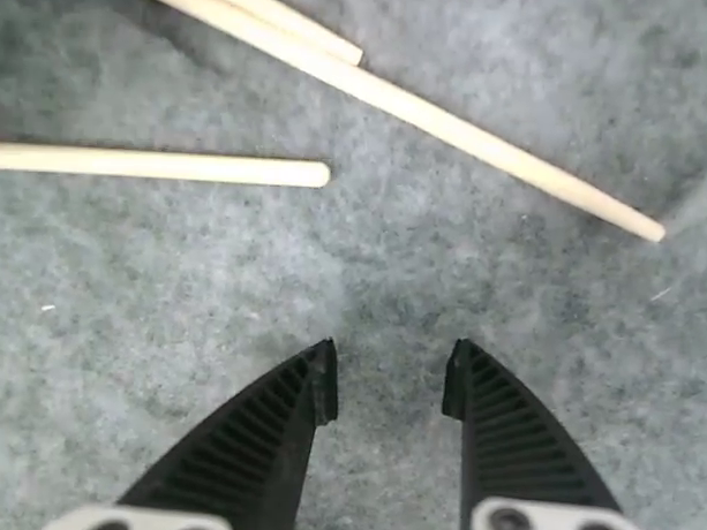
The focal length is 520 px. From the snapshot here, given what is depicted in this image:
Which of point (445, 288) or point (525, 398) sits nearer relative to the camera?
point (525, 398)

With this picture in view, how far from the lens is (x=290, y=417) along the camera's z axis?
0.100 metres

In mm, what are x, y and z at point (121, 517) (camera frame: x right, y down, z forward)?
(-31, 33, 70)

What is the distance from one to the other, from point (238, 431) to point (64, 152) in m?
0.072

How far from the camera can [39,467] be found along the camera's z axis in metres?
0.132

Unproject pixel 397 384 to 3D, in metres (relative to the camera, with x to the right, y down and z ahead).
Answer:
(0.011, 0.030, 0.131)

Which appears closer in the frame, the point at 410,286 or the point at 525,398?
the point at 525,398

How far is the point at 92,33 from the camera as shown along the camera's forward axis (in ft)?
0.361

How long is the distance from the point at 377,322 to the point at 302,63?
62 mm

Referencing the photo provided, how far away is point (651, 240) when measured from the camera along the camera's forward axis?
127 millimetres

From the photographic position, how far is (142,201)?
0.119 meters

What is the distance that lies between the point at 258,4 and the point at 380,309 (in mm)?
73

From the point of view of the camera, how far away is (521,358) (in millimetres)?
132

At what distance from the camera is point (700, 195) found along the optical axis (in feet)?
0.411

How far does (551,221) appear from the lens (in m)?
0.125

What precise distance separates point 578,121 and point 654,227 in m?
0.032
